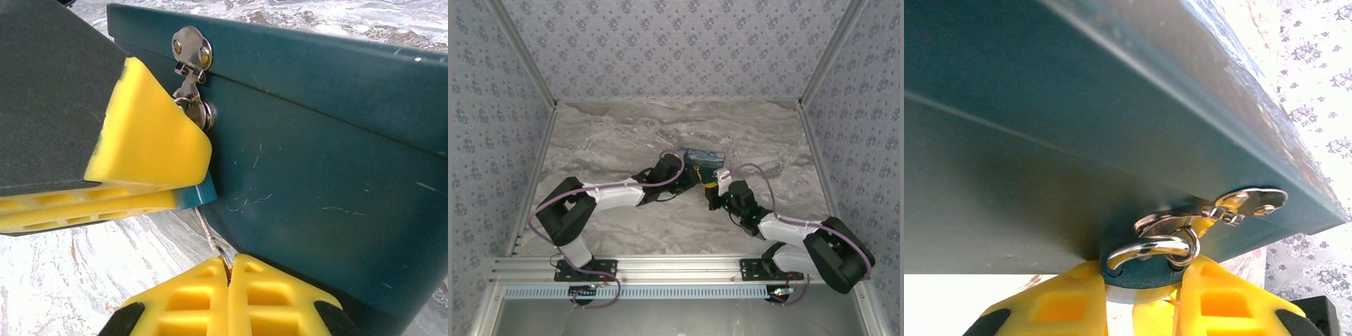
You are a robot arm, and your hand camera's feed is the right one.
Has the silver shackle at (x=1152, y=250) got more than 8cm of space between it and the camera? no
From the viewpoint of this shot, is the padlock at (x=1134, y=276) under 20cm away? yes
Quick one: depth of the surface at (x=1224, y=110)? 4.4cm
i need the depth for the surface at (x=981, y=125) 4.0cm
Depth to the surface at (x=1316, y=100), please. 53.4cm
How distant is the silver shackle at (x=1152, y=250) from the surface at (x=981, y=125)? 4.4cm
